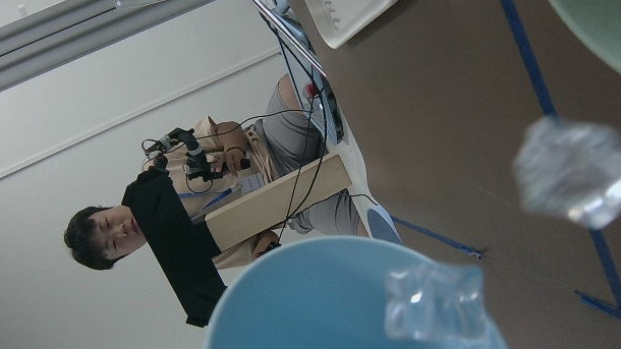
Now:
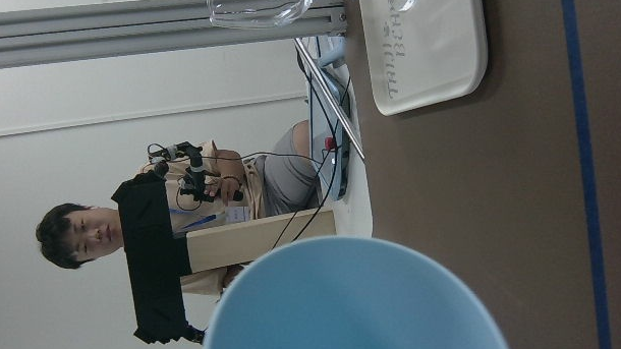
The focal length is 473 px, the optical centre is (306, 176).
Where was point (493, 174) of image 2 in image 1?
[445, 80]
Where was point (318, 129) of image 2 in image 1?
[298, 79]
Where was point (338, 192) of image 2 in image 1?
[336, 135]
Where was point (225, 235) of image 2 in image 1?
[241, 208]
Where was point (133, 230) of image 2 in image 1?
[153, 228]
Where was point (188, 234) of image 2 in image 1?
[207, 217]
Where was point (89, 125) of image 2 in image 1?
[90, 139]
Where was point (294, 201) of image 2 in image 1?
[301, 155]
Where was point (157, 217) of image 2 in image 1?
[171, 209]
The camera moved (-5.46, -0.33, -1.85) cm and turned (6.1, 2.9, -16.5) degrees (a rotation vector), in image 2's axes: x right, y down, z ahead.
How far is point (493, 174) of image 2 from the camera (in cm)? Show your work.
Same point in image 1: (445, 80)
Lens distortion: small
With the camera's turn undone = (445, 80) rotated by (-6.1, -2.9, 16.5) degrees = (432, 171)
Disparity in x = 432 − 493 = -61 px
Pixels from centre = 432 − 306 = 126 px
Depth = (focal length × move right − pixels from centre × move ahead) / disparity = (473 × (-5.46) − 126 × (-1.85)) / (-61) = (-2582.58 − (-233.1)) / (-61) = -2349.48 / (-61) = 38.5 cm
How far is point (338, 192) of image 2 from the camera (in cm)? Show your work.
Same point in image 1: (336, 135)
Lens distortion: small
With the camera's turn undone = (336, 135) rotated by (-6.1, -2.9, 16.5) degrees = (315, 192)
Disparity in x = 315 − 338 = -23 px
Pixels from centre = 315 − 306 = 9 px
Depth = (focal length × move right − pixels from centre × move ahead) / disparity = (473 × (-5.46) − 9 × (-1.85)) / (-23) = (-2582.58 − (-16.65)) / (-23) = -2565.93 / (-23) = 111.6 cm
